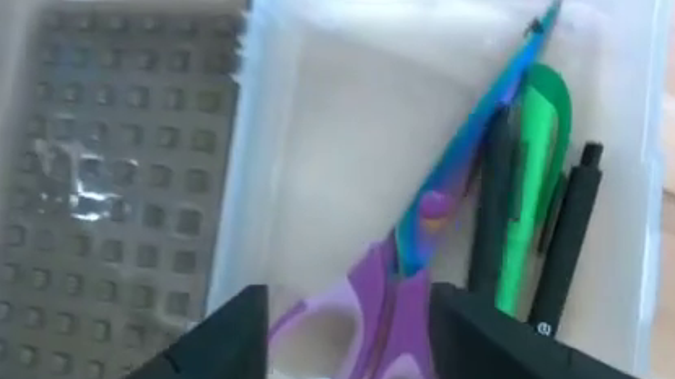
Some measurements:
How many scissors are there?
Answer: There is one pair of scissors.
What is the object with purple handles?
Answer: A pair of scissors.
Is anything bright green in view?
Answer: Yes, there is a bright green pen in view.
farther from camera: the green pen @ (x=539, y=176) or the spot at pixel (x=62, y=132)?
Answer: The spot at pixel (x=62, y=132).
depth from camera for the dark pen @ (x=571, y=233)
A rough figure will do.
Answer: About 7 inches.
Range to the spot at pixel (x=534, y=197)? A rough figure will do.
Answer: About 7 inches.
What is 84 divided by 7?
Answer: It's 12.
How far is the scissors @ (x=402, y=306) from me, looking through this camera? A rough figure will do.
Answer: About 7 inches.
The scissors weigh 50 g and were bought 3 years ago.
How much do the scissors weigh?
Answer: The scissors weigh 50 g.
